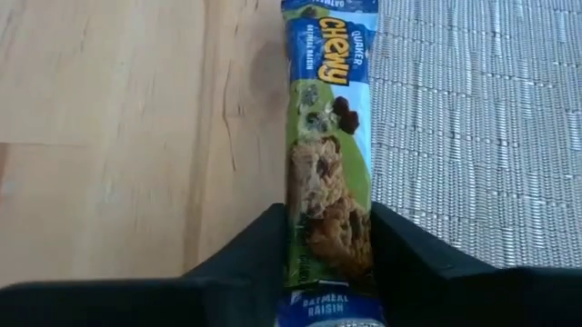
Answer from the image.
Can you tell how far the grey mat at pixel (x=473, y=127) is from the camera? Roughly is fine. 0.13 metres
Can you tell how far the spot at (x=503, y=19) is from the camera? Roughly is fine. 0.14 metres
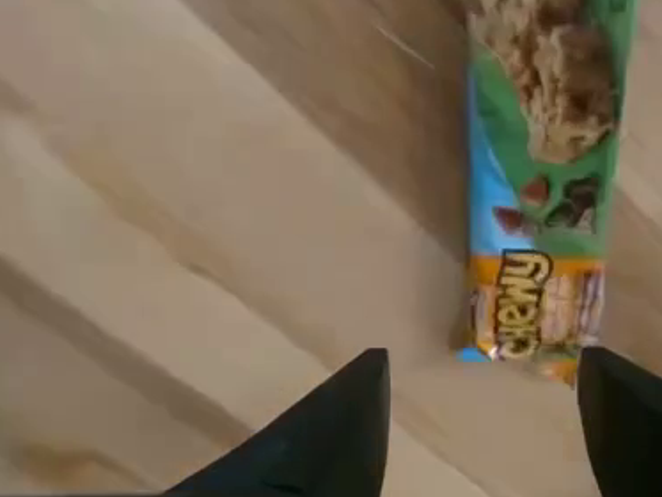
Can you tell how far the spot at (x=614, y=318) is from the camera? Roughly is fine. 0.15 metres
Can you tell how far the spot at (x=327, y=473) is from the camera? Roughly is fine. 0.07 metres
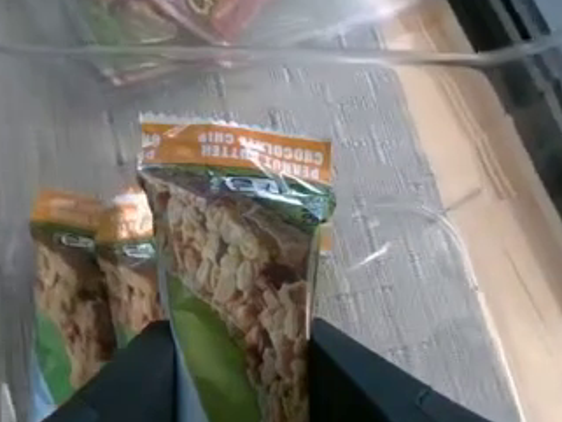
Can you tell how far the green-and-orange granola bar at pixel (x=237, y=261) is from the camera? Roughly is fine. 0.09 metres
Can you tell how far the spot at (x=135, y=254) is from the camera? Roughly is fine. 0.17 metres
